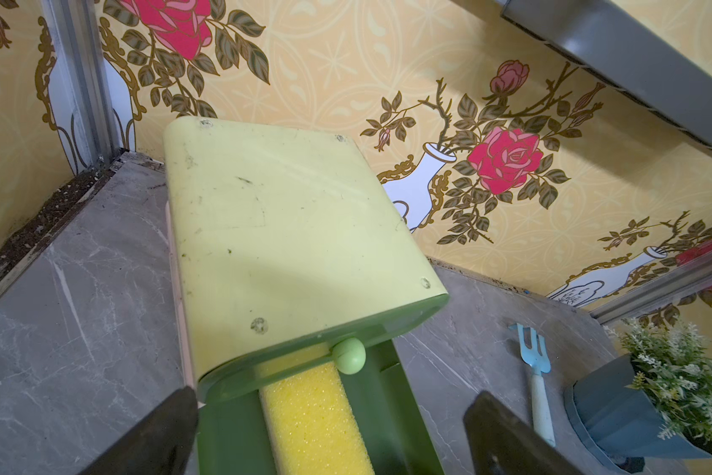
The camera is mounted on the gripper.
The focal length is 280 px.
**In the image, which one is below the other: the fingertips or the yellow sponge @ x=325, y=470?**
the yellow sponge @ x=325, y=470

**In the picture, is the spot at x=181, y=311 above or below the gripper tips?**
above

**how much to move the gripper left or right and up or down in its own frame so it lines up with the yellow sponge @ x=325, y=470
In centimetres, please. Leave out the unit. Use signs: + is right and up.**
[-0.1, -16.9]

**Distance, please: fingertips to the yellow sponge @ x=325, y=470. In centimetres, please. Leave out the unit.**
18.1

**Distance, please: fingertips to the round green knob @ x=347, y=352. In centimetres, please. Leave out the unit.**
11.0

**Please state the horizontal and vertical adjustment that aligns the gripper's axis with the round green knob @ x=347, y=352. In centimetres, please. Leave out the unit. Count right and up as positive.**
[1.6, -6.7]

